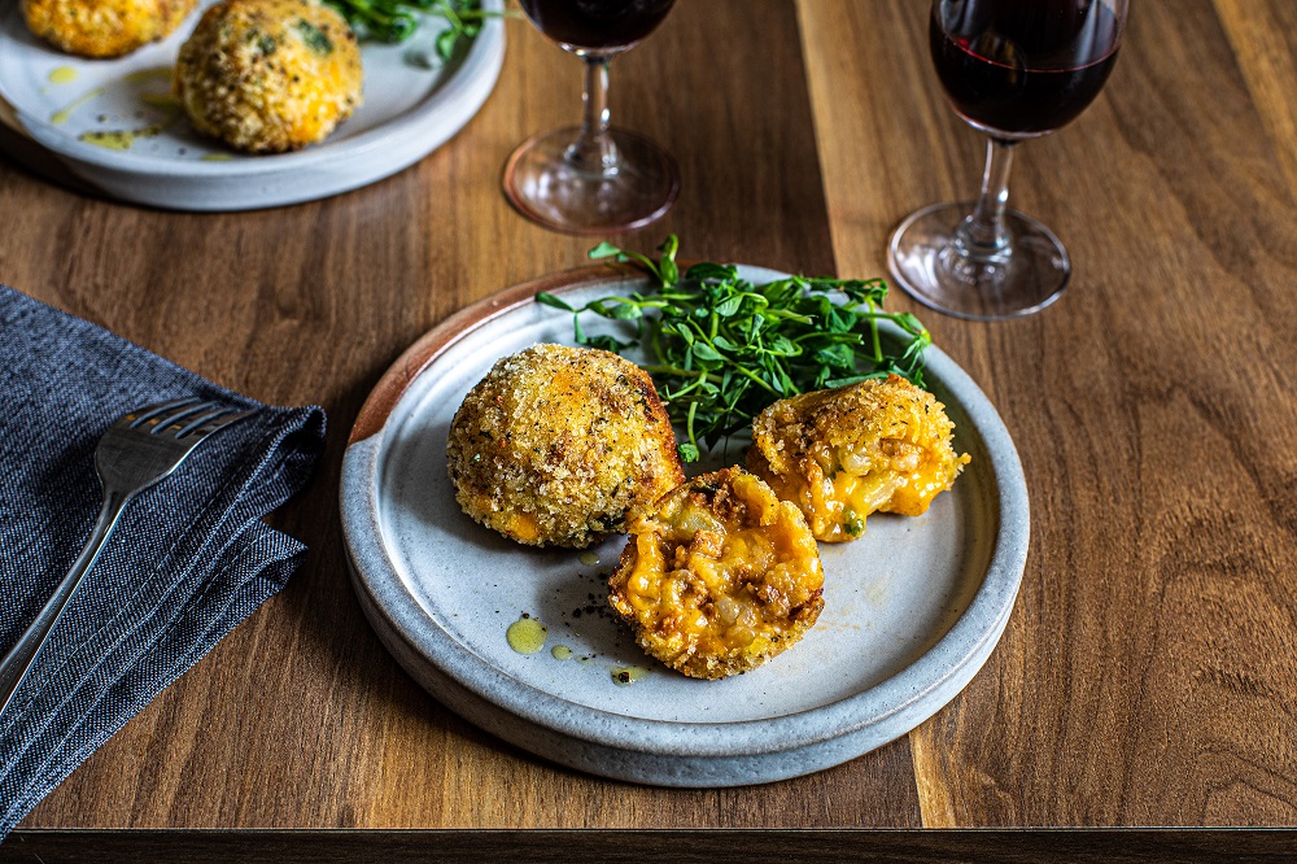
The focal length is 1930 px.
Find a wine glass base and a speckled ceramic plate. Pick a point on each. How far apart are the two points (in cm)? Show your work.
Wine glass base: at (977, 278), depth ≈ 73.9 cm
Speckled ceramic plate: at (663, 719), depth ≈ 56.1 cm
Offset in the image plane ≈ 18.7 cm
Depth offset = 73.9 - 56.1 = 17.8 cm
Straight-line distance = √(offset in the image plane² + depth offset²) = √(18.7² + 17.8²) = 25.8 cm
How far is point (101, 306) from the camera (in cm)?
71.1
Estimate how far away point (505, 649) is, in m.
0.58
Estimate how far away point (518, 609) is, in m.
0.59
